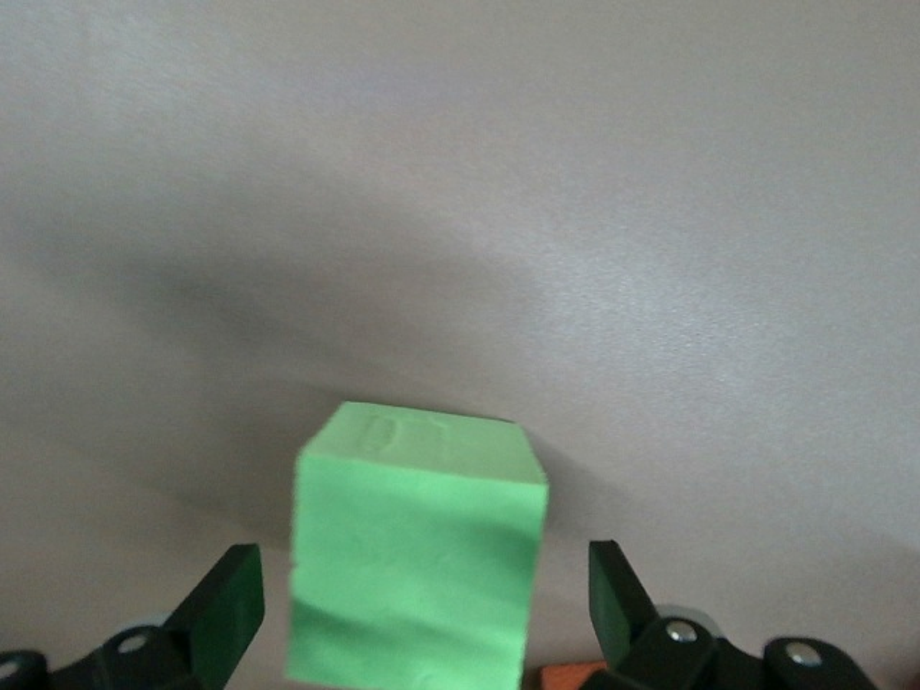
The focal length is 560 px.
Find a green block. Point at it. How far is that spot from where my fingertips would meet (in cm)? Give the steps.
Where the fingertips would meet: pixel (427, 549), depth: about 16.4 cm
Green block: pixel (420, 506), depth: about 12.9 cm
Forward = object depth - fingertip depth = 12.9 - 16.4 = -3.5 cm
Right of the fingertips: about 0.1 cm
Down from the fingertips: about -2.3 cm
Straight-line distance = sqrt(forward^2 + right^2 + down^2) = sqrt((-3.5)^2 + 0.1^2 + (-2.3)^2) = 4.2 cm
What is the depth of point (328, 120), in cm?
17.5
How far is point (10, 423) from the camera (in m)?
0.184
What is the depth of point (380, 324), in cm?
18.2
